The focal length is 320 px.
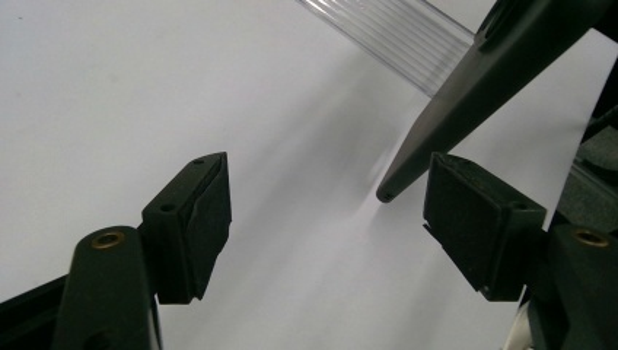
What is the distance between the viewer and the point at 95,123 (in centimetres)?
23.4

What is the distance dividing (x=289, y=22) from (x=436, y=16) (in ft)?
0.54

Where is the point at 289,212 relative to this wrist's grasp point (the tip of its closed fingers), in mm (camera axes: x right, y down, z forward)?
(-25, 26, 125)

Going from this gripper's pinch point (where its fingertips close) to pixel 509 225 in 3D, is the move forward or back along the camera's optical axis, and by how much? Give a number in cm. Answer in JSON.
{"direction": "back", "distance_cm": 4.0}

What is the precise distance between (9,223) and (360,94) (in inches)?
10.82

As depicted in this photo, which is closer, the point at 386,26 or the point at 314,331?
the point at 314,331

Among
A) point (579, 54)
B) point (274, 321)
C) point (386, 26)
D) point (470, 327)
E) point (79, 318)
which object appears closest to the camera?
point (79, 318)

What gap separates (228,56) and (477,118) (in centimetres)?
22.1

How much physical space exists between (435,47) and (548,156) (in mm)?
154

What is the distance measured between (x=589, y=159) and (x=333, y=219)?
4.284ft

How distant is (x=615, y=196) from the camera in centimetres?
106.6

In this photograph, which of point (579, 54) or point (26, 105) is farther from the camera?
point (579, 54)

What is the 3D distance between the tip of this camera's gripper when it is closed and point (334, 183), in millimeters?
140

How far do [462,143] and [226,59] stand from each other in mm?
226

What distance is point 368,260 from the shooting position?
233mm

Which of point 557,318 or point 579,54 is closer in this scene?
point 557,318

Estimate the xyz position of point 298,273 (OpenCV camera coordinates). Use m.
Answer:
(-0.008, 0.069, 0.221)

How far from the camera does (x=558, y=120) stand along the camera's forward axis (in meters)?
0.32

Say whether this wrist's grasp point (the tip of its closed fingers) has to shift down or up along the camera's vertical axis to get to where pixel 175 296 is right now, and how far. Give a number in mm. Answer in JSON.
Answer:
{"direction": "down", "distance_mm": 27}

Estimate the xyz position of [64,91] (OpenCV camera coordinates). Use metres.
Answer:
(-0.186, -0.064, 0.239)

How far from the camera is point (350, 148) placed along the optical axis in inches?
10.49

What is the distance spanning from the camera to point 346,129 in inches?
10.73

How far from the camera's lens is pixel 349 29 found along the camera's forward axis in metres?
0.31

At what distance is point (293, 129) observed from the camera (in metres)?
0.26

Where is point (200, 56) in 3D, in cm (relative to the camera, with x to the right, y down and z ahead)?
(-9.4, -10.3, 27.3)

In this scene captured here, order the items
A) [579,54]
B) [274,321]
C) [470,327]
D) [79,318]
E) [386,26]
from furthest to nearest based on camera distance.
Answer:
[579,54] > [386,26] > [470,327] > [274,321] > [79,318]

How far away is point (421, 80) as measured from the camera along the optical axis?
306mm
